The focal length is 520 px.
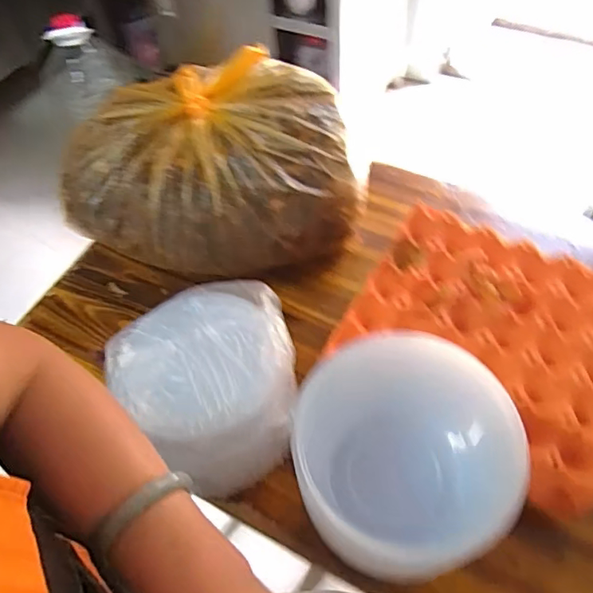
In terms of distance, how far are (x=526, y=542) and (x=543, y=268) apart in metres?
0.31

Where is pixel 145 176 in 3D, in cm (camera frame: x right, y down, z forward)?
(-19.3, -15.3, 66.6)

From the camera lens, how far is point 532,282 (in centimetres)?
62.6

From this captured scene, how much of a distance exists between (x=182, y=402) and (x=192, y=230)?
22.9 cm

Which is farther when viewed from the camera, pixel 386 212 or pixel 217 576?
pixel 386 212

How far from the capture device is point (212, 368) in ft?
1.71

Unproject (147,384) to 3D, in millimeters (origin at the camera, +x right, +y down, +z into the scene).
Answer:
(-148, 88, 518)

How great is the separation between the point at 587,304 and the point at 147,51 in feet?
6.01

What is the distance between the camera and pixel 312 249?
0.69 meters

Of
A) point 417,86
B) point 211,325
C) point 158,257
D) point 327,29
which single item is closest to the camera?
point 211,325

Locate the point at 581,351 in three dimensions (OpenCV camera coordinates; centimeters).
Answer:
(30.7, 6.0, 56.2)

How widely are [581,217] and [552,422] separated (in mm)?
2110

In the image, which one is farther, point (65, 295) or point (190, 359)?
point (65, 295)

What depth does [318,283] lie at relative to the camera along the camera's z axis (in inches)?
28.31

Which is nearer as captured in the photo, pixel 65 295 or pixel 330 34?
pixel 65 295

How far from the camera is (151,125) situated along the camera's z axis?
2.241ft

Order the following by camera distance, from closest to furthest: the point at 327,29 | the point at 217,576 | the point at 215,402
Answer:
the point at 217,576, the point at 215,402, the point at 327,29

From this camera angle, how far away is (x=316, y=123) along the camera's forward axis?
0.65 m

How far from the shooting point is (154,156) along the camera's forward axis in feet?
2.17

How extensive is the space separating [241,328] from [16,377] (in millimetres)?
253

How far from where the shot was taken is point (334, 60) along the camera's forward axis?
1585 mm

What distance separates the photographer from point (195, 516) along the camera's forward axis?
0.32m

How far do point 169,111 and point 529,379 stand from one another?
55.1 centimetres
